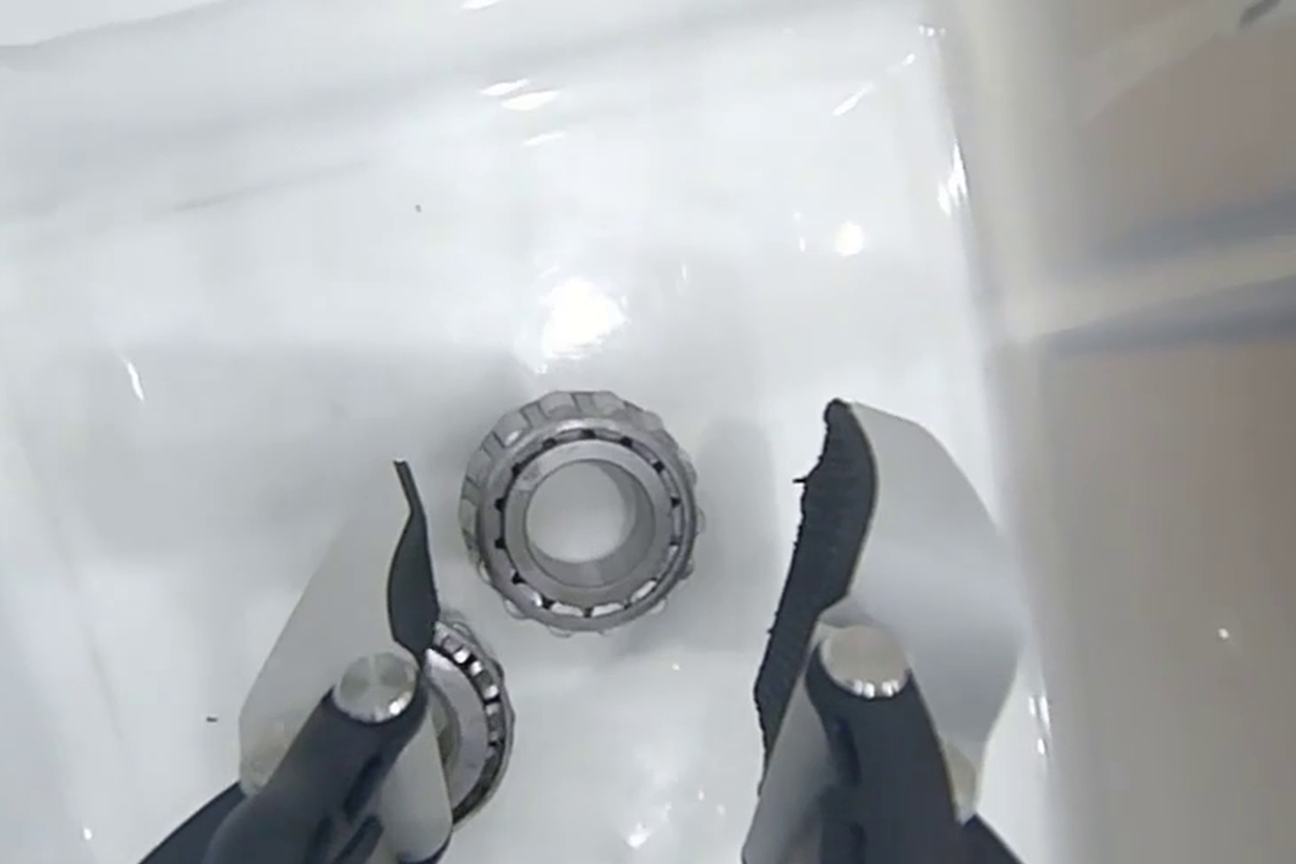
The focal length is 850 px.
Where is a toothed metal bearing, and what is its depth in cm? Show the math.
Position in the image: (588, 575)
Edge pixels: (529, 405), (635, 618)
Size in the image = √((635 - 529)² + (618 - 405)²) = 238 px
Physical size ≈ 3.7 cm
Distance = focal length × physical size / size in the image = 850 × 3.7 / 238 = 13.2 cm
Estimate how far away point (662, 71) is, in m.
0.13
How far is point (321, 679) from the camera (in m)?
0.09
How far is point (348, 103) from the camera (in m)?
0.13
